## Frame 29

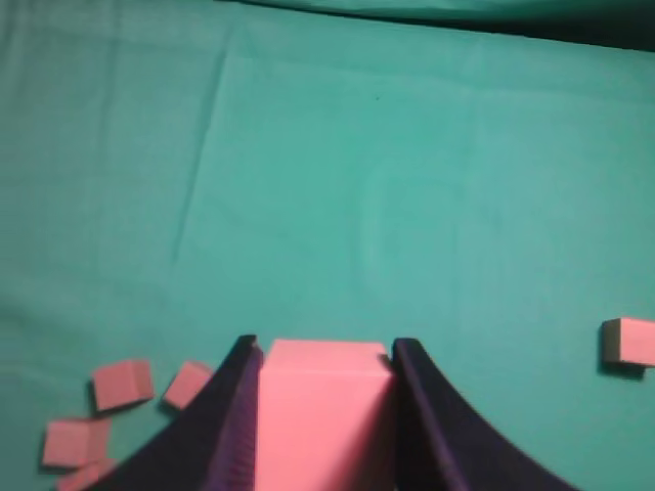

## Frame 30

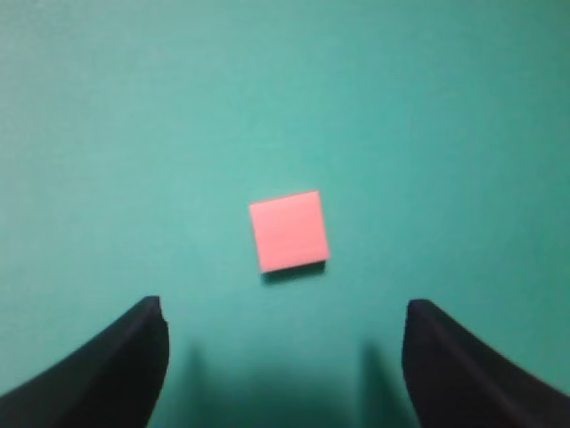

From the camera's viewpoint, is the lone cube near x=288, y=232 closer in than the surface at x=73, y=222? Yes
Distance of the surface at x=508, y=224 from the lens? About 208 mm
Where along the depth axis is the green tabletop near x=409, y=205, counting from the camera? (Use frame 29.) About 409 mm
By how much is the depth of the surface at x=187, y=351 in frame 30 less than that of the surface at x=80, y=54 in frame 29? 277 mm
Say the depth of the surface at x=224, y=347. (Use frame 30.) About 208 mm
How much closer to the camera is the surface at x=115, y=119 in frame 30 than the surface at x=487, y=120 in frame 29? 208 mm
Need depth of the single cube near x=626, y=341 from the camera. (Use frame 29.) About 343 mm
